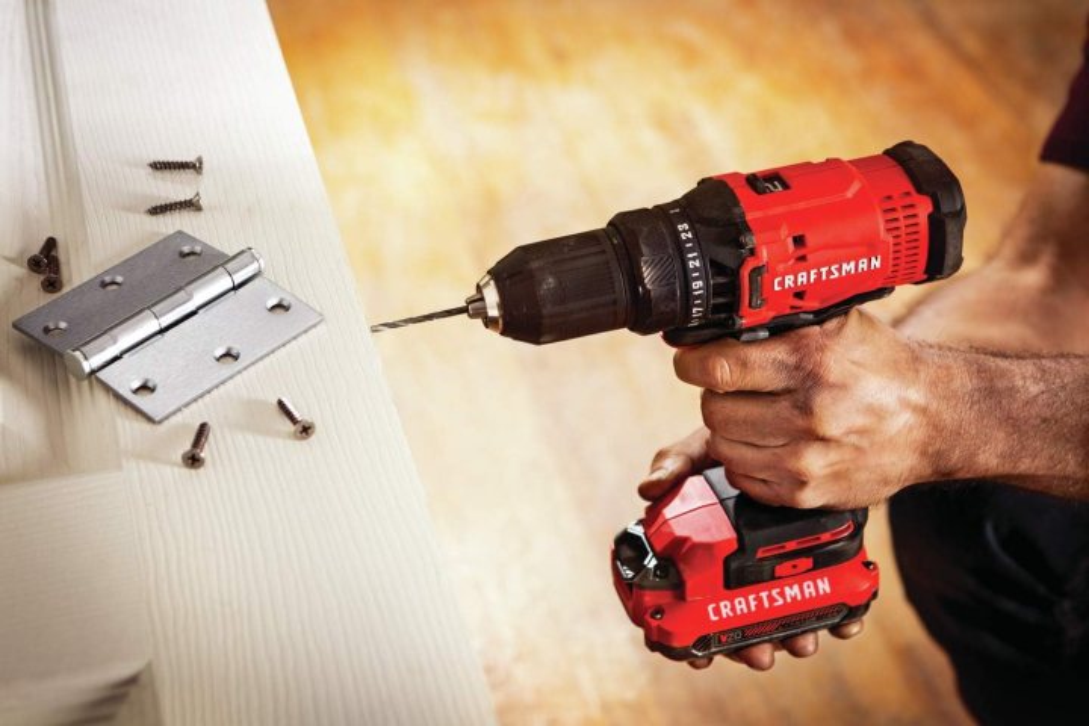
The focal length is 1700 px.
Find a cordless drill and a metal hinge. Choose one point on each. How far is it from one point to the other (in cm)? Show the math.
Cordless drill: at (744, 297), depth ≈ 75.4 cm
Metal hinge: at (171, 322), depth ≈ 62.3 cm
Difference in the image plane ≈ 22.5 cm
Depth difference = 75.4 - 62.3 = 13.1 cm
Straight-line distance = √(difference in the image plane² + depth difference²) = √(22.5² + 13.1²) = 26.0 cm
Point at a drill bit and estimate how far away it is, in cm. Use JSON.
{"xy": [419, 319], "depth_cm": 73.7}
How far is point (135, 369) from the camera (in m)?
0.60
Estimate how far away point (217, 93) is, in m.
0.68
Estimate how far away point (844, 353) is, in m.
0.82
